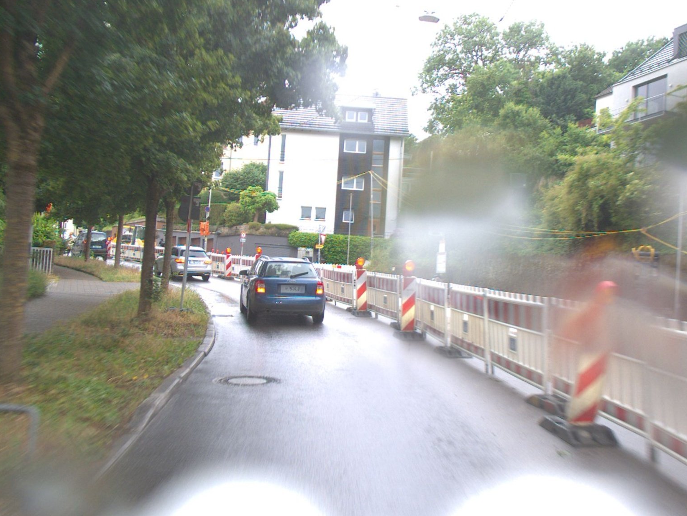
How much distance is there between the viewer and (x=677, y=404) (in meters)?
5.24

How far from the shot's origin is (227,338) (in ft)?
42.1

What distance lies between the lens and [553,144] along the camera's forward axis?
191 ft

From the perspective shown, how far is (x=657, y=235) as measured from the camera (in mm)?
20108

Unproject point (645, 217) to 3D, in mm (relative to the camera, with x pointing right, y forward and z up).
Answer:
(8919, 20995, 1141)

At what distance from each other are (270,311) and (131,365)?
7331 millimetres

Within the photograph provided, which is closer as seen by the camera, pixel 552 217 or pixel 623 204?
pixel 623 204

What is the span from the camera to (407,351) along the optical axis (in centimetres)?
1172

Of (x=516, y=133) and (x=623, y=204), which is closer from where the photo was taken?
(x=623, y=204)

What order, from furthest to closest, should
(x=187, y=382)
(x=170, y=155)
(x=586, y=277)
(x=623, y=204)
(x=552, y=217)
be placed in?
(x=552, y=217) → (x=586, y=277) → (x=623, y=204) → (x=170, y=155) → (x=187, y=382)

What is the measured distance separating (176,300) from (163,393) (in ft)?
32.2

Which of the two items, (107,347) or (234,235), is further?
(234,235)

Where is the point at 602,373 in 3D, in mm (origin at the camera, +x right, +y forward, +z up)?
(2217, 6113, -939)

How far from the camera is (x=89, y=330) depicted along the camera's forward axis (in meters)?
11.3

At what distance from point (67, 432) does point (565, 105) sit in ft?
233

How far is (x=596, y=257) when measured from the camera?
22990 mm

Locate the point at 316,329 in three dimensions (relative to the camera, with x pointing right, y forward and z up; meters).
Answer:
(-0.55, 14.84, -1.38)

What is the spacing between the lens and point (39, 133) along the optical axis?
6662mm

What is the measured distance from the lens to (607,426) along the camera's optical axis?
20.1 ft

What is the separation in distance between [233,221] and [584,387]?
167 ft

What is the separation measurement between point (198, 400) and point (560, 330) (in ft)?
12.6

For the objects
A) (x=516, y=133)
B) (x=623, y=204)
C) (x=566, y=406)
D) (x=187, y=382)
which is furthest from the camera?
(x=516, y=133)

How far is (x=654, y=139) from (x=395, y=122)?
37.6m
